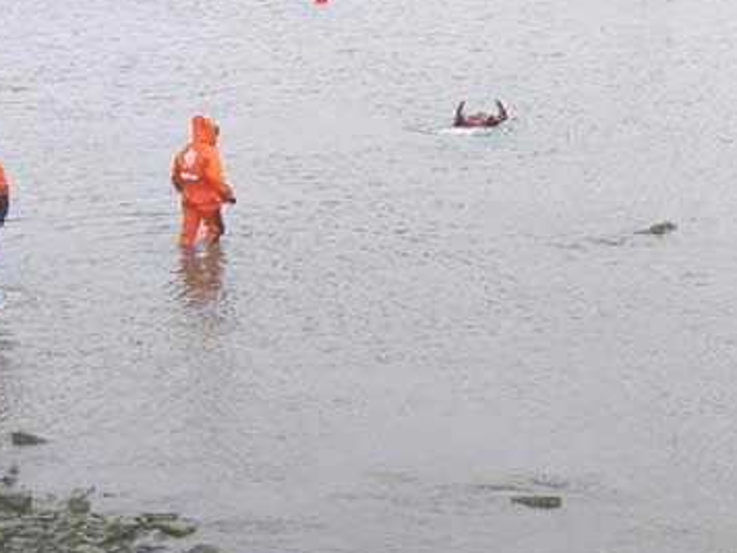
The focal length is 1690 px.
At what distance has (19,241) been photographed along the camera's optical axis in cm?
2337

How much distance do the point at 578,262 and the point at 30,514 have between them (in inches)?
463

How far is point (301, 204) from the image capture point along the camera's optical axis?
26.7m

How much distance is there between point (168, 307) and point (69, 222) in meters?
6.22

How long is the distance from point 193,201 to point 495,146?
43.8 feet

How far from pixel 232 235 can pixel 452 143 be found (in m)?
11.2

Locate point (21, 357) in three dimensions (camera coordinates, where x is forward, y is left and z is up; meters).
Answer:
(16.93, 3.48, -0.81)

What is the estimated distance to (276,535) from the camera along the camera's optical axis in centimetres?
1199

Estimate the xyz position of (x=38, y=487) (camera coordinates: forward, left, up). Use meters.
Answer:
(12.83, 2.51, -1.60)

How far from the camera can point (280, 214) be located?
2568 cm

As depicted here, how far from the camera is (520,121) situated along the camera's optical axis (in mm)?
38731

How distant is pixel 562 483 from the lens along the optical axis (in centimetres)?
1340

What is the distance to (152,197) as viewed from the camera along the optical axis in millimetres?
27278

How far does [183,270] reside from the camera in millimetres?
21406

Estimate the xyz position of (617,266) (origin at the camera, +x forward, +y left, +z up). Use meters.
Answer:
(22.14, -3.26, 0.14)

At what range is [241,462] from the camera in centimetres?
1377
